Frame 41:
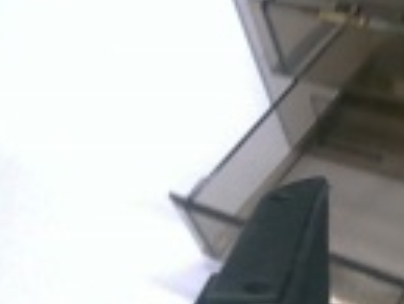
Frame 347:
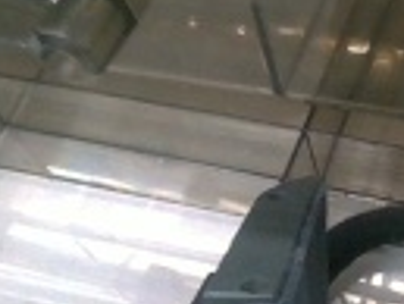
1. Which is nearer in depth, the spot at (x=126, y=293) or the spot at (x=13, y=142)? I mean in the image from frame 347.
The spot at (x=126, y=293).
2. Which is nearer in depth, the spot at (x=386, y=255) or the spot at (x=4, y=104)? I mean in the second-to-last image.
The spot at (x=386, y=255).
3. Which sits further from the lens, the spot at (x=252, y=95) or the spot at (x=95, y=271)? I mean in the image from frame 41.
The spot at (x=252, y=95).
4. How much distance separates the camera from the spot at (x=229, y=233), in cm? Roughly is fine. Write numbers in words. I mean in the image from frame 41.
Twenty centimetres.
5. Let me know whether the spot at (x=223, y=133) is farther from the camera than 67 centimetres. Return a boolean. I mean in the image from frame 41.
False
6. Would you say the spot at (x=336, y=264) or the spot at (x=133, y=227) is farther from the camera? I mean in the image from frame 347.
The spot at (x=133, y=227).
